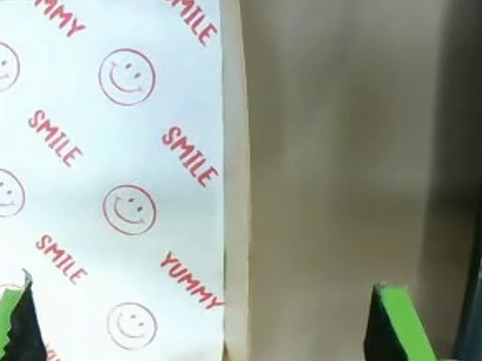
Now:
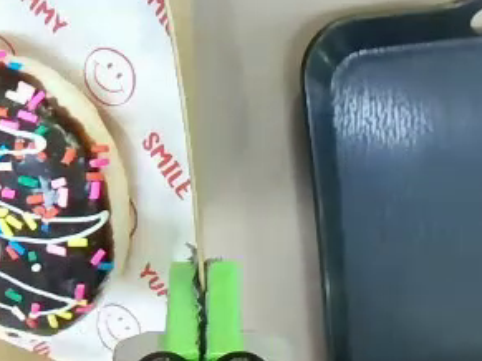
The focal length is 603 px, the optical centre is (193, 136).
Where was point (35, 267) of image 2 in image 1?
out of view
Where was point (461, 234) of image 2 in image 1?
out of view
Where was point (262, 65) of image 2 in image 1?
out of view
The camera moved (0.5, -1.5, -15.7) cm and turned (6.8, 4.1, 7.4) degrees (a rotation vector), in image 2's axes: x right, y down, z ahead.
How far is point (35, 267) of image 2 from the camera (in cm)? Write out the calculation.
In image 1: out of view, so can't triangulate
Depth by eye ~ 17.0 cm
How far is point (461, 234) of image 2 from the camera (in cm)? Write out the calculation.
In image 1: out of view, so can't triangulate
Depth by eye ~ 33.0 cm
